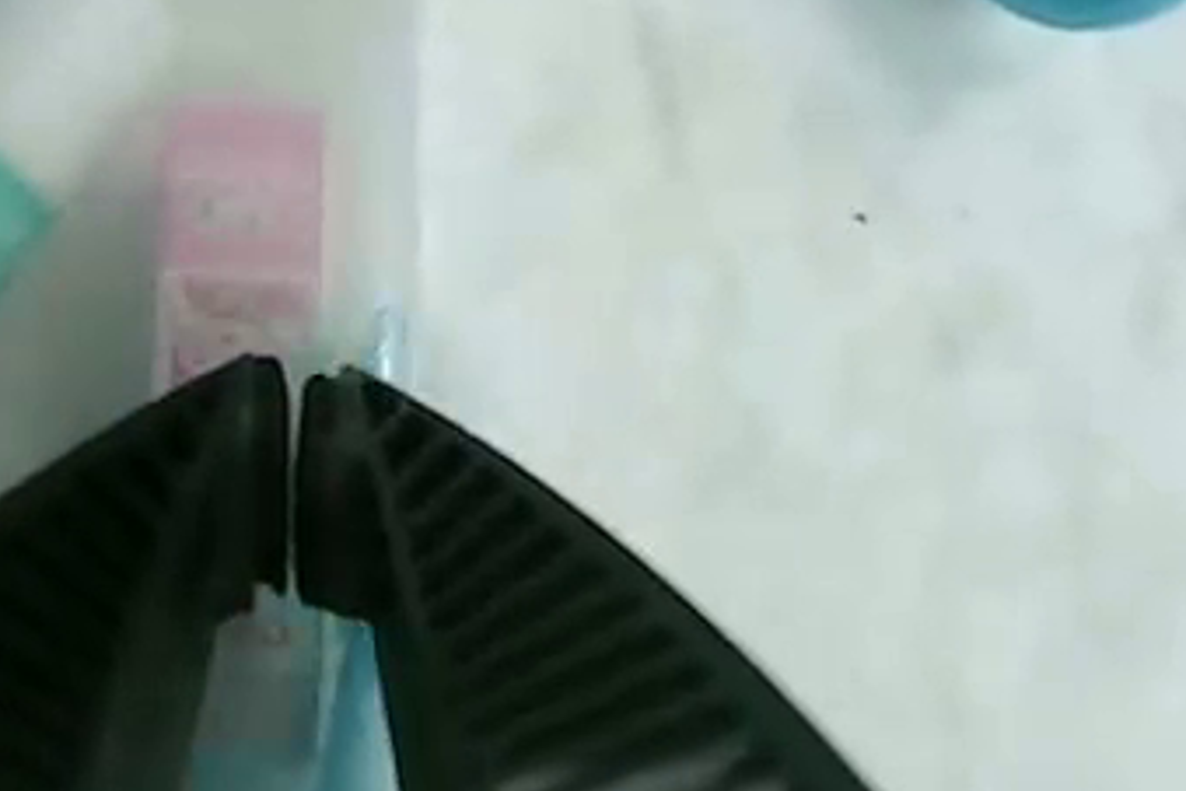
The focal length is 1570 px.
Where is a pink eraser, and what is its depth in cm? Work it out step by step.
Location: (243, 162)
Edge pixels: (158, 241), (323, 246)
Size in pixels = √((323 − 158)² + (246 − 241)²) = 165 px
Real size ≈ 1.7 cm
Distance = focal length × real size ÷ size in pixels = 1570 × 1.7 ÷ 165 = 16.2 cm
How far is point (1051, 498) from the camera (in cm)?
16.7
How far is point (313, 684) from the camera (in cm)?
13.7
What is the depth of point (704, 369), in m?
0.169
